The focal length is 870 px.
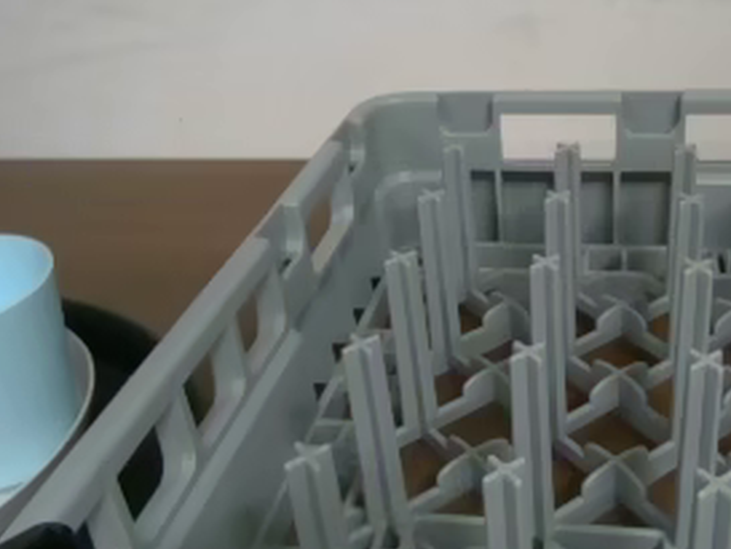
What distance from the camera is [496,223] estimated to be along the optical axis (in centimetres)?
46.7

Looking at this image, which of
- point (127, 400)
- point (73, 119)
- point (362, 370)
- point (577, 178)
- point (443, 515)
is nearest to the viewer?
point (127, 400)

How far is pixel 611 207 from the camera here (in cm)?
44.3

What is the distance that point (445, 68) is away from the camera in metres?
0.604

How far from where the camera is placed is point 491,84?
60.1cm

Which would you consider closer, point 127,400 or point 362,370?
point 127,400

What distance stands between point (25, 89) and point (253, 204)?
8.98 inches

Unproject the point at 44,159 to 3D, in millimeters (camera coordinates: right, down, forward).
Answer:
(-249, -91, 726)

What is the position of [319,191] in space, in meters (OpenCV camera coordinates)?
(-0.018, -0.035, 0.373)

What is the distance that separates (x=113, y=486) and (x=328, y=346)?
15.6 centimetres

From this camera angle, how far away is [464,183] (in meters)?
0.445

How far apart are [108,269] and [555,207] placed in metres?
0.299

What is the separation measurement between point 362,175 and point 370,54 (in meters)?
0.207

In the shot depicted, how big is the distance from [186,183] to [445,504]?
39.9 cm

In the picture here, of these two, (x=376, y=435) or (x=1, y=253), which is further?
(x=1, y=253)

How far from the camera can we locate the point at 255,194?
621mm

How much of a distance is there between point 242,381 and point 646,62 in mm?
389

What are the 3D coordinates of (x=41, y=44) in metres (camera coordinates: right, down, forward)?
(-0.236, -0.171, 0.679)

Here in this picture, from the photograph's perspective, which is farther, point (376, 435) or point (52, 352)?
point (52, 352)

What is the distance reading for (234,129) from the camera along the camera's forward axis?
2.209 ft

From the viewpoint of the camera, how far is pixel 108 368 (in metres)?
0.427

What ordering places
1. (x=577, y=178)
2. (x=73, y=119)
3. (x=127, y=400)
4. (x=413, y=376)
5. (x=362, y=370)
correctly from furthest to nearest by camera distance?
(x=73, y=119)
(x=577, y=178)
(x=413, y=376)
(x=362, y=370)
(x=127, y=400)

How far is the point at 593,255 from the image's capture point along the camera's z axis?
17.63 inches
